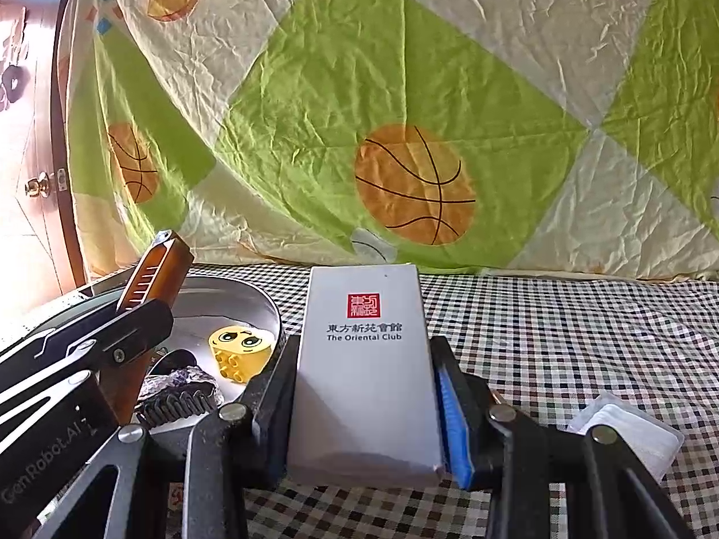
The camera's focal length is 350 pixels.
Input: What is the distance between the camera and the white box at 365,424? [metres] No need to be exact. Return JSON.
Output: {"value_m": 0.09}
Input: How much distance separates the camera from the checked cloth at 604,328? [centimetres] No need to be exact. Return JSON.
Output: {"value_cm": 31}
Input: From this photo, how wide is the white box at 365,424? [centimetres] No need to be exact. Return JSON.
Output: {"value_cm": 4}
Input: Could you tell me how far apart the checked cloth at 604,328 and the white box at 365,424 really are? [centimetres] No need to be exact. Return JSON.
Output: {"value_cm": 35}
